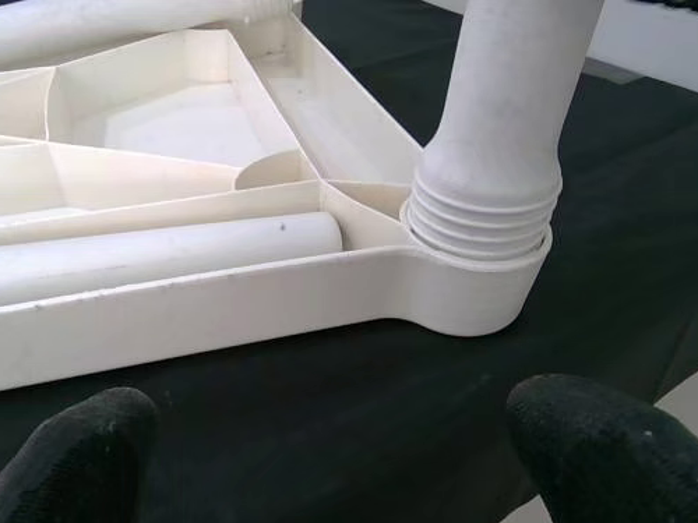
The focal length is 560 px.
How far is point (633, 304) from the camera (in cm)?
22.9
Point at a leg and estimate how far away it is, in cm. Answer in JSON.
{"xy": [490, 180], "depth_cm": 16.8}
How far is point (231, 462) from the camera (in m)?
0.18
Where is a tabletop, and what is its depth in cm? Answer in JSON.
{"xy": [197, 293], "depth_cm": 17.3}
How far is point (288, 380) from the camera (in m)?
0.20
